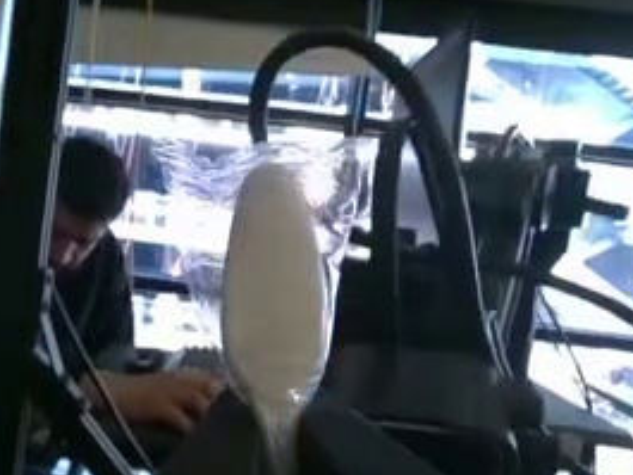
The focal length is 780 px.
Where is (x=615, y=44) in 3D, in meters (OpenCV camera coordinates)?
(1.292, -0.846, 3.670)

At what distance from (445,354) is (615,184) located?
12.051 ft

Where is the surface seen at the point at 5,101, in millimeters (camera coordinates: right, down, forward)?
(-215, -95, 518)

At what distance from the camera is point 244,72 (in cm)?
354.0

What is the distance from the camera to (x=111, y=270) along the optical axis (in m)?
1.378

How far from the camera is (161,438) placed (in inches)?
37.82

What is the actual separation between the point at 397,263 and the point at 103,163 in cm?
108.4

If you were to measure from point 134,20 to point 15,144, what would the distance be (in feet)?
10.430

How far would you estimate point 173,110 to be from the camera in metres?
3.526

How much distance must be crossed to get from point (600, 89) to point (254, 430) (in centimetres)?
385.4

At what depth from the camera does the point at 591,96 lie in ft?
12.045

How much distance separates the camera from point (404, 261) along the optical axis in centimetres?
24.9

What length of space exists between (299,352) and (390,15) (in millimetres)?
3654

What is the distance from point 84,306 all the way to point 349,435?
1.282 meters

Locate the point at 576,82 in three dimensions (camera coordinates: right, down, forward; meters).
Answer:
(1.133, -0.682, 3.668)

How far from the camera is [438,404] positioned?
0.662ft

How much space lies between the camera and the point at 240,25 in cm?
352.9

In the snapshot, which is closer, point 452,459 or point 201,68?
point 452,459

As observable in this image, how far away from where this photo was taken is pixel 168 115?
3522 millimetres
